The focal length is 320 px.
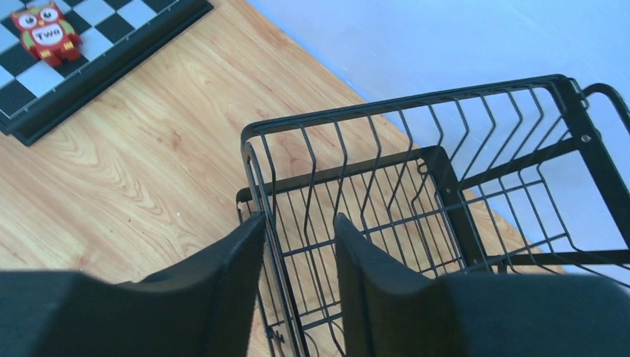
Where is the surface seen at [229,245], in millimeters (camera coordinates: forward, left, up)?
(102, 26, -22)

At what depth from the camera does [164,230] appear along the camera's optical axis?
0.392 m

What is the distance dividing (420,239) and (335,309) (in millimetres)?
156

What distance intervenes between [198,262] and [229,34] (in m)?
0.470

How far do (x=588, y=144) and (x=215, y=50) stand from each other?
45.3cm

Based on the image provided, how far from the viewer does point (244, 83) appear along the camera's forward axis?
0.466 metres

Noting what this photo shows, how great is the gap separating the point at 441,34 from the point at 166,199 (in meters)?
0.376

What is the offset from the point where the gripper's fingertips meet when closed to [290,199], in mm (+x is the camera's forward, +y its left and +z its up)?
(281, 24, -11)

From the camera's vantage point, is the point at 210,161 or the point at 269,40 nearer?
the point at 210,161

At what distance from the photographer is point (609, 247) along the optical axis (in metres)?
0.409

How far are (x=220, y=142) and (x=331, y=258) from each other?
0.217 m

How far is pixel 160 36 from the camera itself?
441 mm

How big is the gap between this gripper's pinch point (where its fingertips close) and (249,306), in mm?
50

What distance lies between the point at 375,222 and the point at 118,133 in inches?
14.29

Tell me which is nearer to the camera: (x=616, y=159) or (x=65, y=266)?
(x=616, y=159)

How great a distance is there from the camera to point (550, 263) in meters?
0.314

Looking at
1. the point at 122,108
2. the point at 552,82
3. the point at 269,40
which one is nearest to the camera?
the point at 552,82

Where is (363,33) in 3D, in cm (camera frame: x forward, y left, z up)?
(40.6, -6.6, 18.2)

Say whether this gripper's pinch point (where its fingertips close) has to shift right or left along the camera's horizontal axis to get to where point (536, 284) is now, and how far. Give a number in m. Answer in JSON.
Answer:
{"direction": "right", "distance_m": 0.030}

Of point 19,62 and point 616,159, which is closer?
point 616,159

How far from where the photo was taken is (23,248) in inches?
14.06

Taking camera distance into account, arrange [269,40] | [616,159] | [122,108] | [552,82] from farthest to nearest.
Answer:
[269,40] > [122,108] > [616,159] > [552,82]

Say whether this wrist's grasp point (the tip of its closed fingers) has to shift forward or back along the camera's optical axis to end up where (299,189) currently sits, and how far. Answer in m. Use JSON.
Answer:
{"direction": "forward", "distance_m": 0.282}

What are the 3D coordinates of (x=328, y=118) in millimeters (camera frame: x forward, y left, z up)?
(206, -10, 37)

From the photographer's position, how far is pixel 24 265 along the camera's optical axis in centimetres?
35.3

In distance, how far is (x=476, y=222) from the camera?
18.93 inches

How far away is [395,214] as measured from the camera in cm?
45.8
